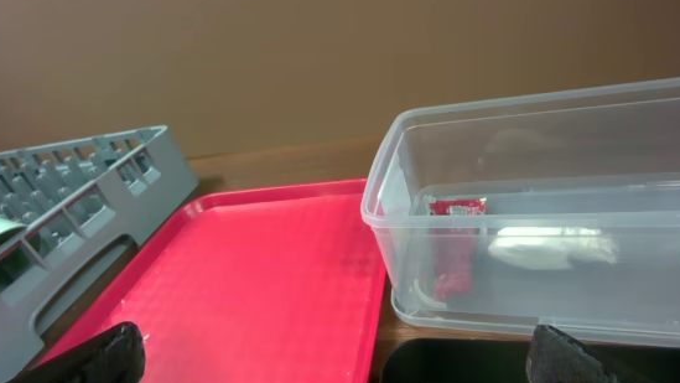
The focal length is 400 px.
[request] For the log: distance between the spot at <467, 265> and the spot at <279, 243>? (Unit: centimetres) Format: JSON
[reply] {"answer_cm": 22.8}
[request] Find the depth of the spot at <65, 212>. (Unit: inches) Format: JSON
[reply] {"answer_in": 16.6}
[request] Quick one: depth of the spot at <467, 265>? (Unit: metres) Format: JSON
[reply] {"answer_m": 0.261}
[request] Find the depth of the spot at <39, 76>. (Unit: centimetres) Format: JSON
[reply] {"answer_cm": 70.6}
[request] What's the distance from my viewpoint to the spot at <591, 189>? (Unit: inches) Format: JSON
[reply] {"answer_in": 15.0}
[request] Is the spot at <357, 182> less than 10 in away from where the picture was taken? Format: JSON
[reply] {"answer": false}
